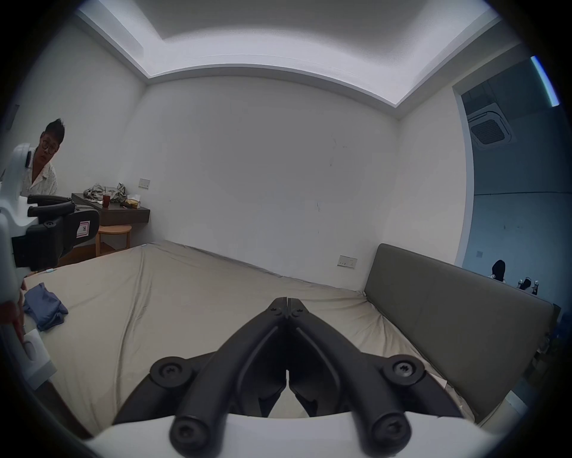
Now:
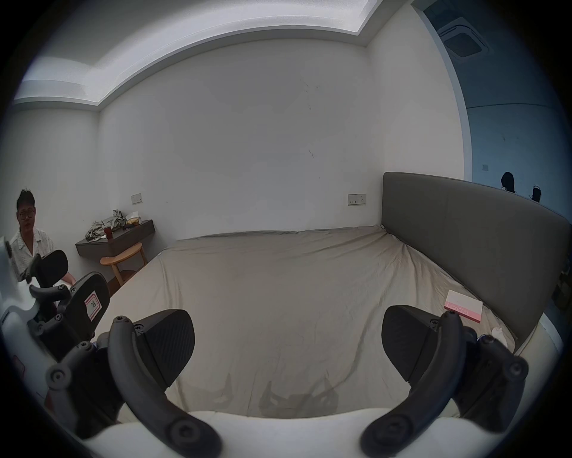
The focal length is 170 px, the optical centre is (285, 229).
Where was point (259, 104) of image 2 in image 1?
[287, 146]
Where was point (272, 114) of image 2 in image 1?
[295, 159]
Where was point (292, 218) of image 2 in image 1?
[280, 261]
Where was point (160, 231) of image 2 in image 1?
[153, 224]
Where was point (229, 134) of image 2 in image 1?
[251, 162]
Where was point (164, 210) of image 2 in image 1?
[164, 206]
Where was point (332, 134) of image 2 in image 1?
[343, 194]
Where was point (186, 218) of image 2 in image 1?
[181, 223]
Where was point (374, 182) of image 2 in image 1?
[367, 250]
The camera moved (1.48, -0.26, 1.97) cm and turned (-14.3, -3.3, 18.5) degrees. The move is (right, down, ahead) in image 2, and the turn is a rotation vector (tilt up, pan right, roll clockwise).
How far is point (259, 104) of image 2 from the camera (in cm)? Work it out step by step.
In image 1: (287, 146)
Lens distortion: too large to triangulate
Estimated depth ≈ 113.8 cm
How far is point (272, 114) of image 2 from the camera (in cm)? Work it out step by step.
In image 1: (295, 159)
Lens distortion: too large to triangulate
Estimated depth ≈ 117.3 cm
